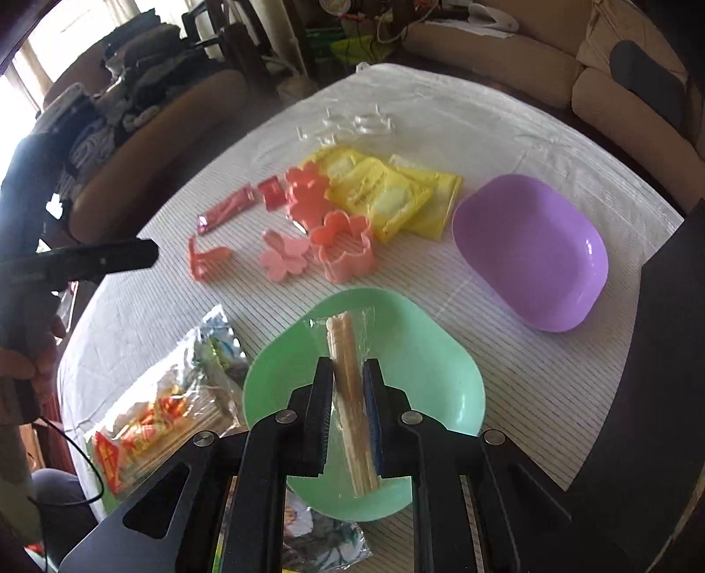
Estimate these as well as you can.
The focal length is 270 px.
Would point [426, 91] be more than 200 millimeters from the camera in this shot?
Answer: yes
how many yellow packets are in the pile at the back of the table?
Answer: at least two
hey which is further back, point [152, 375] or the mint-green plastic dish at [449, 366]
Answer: point [152, 375]
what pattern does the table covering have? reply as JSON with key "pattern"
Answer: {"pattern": "thin stripes"}
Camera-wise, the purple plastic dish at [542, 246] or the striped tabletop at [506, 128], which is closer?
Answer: purple plastic dish
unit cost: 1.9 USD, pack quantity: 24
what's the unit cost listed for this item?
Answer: 1.9 USD
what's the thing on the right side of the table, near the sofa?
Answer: It's an empty purple plastic dish with rounded corners.
